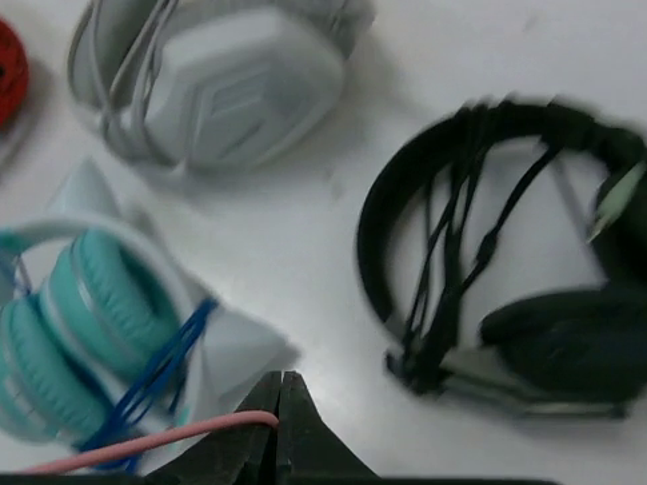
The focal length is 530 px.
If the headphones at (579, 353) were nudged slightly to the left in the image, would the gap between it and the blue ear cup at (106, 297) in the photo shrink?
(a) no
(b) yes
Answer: (b)
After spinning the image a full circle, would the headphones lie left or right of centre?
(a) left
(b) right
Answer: (b)
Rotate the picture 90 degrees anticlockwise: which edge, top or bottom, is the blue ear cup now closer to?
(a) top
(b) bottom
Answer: (b)
